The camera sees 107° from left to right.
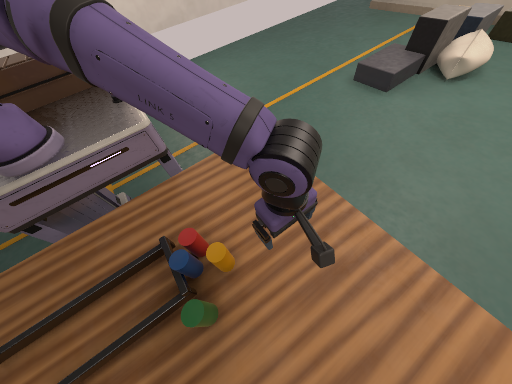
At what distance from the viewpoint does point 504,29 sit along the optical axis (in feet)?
7.813

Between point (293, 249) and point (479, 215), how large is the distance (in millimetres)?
1557

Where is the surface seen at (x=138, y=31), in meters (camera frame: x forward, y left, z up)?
(0.176, 0.110, 0.150)

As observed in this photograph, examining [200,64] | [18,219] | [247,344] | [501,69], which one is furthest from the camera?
[200,64]

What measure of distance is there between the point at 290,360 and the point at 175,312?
28.8 cm

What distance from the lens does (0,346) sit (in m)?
0.474

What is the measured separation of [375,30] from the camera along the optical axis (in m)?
3.134

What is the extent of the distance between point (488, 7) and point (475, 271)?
3255 mm

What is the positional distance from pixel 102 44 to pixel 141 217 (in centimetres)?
58.7

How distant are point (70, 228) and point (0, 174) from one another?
0.321 metres

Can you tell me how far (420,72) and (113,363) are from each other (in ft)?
11.219

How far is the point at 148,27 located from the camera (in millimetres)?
4594

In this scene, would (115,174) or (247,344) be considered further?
(115,174)

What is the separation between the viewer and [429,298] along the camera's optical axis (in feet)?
1.387

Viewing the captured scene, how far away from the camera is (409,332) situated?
1.295 feet

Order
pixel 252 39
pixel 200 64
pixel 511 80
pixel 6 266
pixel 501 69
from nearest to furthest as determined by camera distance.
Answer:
pixel 6 266, pixel 511 80, pixel 501 69, pixel 200 64, pixel 252 39

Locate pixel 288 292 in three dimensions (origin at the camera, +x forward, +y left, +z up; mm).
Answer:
(463, -80, -248)

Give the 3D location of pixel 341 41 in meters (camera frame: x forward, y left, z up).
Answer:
(3.054, -1.388, 2.444)

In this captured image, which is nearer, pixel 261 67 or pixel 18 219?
pixel 18 219

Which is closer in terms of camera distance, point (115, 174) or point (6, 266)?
point (115, 174)

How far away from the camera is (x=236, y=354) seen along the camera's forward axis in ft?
1.342

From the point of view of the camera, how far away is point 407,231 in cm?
124.6

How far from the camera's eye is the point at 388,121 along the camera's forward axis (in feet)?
6.105
